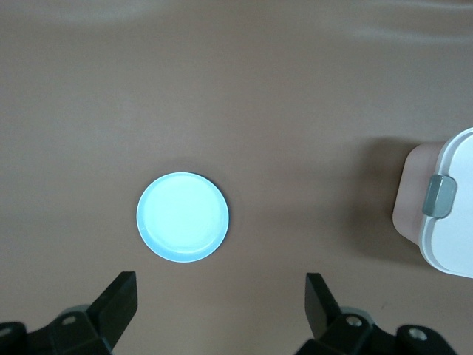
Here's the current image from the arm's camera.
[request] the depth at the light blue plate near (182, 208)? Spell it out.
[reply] five hundred ninety-two millimetres
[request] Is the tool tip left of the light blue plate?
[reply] no
